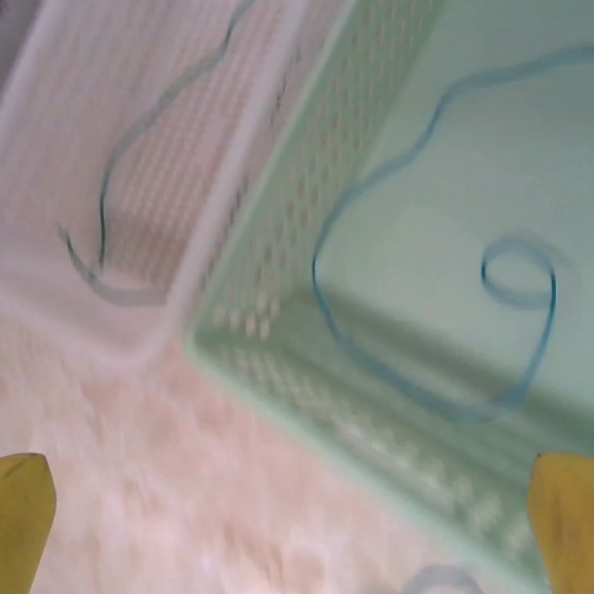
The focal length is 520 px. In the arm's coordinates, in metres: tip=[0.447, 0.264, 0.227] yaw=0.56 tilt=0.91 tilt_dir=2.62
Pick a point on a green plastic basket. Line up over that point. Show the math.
Green plastic basket: at (459, 476)
Where the gripper would land: (498, 463)
Offset right in the picture ≈ -0.018 m
Offset up in the picture ≈ -0.005 m
Picture right, in the arm's axes = (cos(yaw), sin(yaw)) = (cos(0.56), sin(0.56)) = (0.847, 0.531)
Picture up, in the arm's axes = (-sin(yaw), cos(yaw)) = (-0.531, 0.847)
Move = offset right · picture right + offset up · picture up = -0.018 · (0.847, 0.531) + (-0.005) · (-0.531, 0.847) = (-0.013, -0.014) m
New position = tip + move = (0.447, 0.264) + (-0.013, -0.014) = (0.434, 0.250) m
Distance to move = √((-0.013)² + (-0.014)²) = 0.019 m
Lined up to begin with (within 0.02 m)? 0.019 < 0.02, so yes
